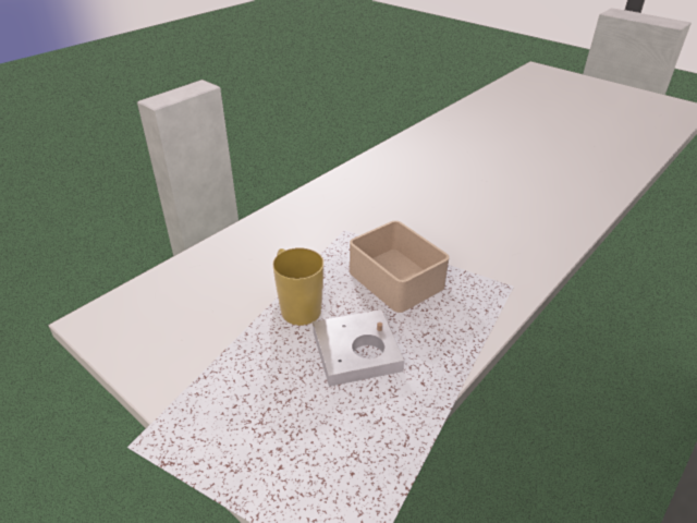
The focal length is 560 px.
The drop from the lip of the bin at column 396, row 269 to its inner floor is 5.9 centimeters.
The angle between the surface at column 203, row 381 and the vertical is 90 degrees.
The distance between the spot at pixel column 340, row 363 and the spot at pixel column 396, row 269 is 24.6 centimeters.
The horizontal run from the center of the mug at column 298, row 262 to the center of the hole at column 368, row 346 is 13.9 centimeters.
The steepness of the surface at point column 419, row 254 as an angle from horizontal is 90 degrees.
